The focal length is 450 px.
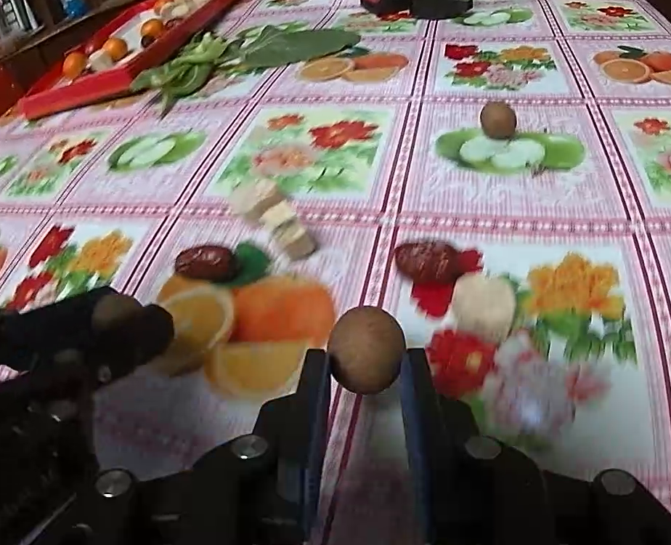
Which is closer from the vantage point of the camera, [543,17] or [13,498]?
[13,498]

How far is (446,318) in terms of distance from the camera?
0.518 ft

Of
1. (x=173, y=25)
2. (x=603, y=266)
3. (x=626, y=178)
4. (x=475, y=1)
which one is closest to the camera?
(x=603, y=266)

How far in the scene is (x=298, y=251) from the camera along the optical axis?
0.184 metres

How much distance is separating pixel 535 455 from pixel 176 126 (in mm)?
296

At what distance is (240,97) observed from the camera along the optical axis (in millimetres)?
307

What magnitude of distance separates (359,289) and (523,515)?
0.400 feet

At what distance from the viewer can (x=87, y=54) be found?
455 mm

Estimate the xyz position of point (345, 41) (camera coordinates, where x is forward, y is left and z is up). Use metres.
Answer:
(0.351, -0.006, 0.200)

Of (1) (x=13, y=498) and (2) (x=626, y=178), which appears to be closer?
(1) (x=13, y=498)

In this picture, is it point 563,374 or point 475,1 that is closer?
point 563,374

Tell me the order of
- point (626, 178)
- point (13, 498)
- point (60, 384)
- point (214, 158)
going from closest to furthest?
1. point (13, 498)
2. point (60, 384)
3. point (626, 178)
4. point (214, 158)

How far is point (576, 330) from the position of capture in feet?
0.464

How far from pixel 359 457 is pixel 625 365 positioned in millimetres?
94

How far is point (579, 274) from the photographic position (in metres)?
0.156

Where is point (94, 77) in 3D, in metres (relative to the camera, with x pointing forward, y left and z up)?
(0.351, 0.231, 0.180)

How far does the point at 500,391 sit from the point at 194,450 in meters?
0.104

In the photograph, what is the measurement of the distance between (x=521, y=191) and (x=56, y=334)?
0.197 metres

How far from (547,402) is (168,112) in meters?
0.322

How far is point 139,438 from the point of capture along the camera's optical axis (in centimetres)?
14.5

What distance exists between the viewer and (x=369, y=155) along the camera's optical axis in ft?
0.763

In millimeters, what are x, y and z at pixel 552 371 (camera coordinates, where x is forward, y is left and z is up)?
(134, -72, -34)

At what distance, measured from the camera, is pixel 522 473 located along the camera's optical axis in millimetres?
68
